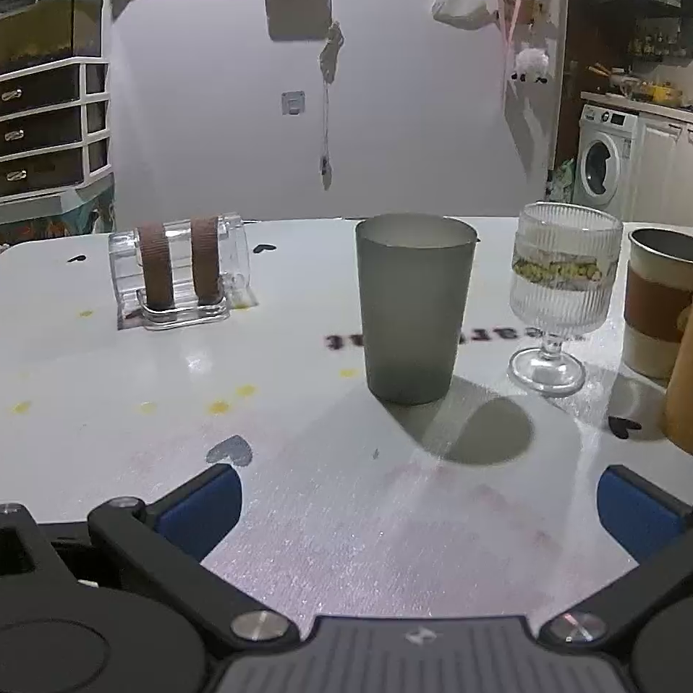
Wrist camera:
Input: Determine the physical width of the frosted grey cup. Use metres. A rough figure will do. (Use "missing" if it's out of view.)
Output: My estimate is 0.07 meters.
Input: Find a brown-banded cup. Give the pixel, then the depth in metres. (Use "missing" if it's out of view.)
Output: (667, 304), 0.37 meters
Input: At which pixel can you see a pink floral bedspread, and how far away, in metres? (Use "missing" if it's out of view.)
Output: missing
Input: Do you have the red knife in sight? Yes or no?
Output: No.
Input: Point to the white table. (Use "missing" if it's out of view.)
Output: (58, 364)
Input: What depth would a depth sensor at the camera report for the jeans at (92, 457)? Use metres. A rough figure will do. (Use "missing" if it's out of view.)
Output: missing
